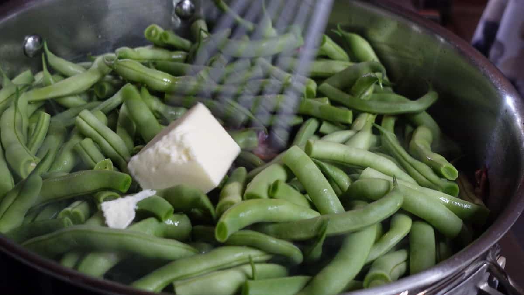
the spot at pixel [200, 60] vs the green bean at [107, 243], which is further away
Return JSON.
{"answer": "spot at pixel [200, 60]"}
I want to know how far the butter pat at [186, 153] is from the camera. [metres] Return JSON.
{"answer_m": 0.381}
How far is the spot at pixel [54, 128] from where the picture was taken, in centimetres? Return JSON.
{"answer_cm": 41.4}
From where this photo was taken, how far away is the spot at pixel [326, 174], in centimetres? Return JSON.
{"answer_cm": 38.6}
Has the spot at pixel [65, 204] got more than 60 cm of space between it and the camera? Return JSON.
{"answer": false}
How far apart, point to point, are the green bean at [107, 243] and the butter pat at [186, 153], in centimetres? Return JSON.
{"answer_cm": 6.6}
